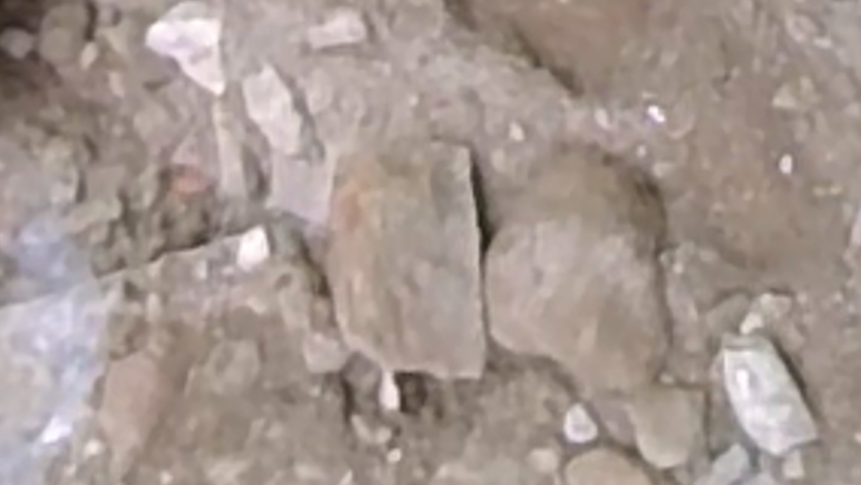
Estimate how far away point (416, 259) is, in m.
0.631
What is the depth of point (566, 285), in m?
0.631
